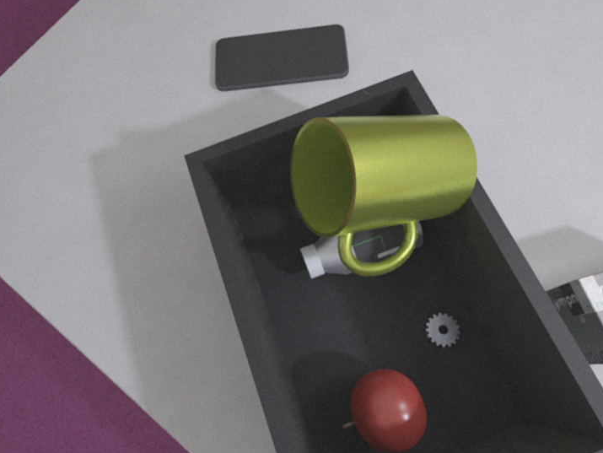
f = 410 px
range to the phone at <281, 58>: 50 centimeters
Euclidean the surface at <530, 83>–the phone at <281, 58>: 28 centimeters
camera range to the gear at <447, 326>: 37 centimeters
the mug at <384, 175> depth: 25 centimeters
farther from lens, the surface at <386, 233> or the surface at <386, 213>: the surface at <386, 233>
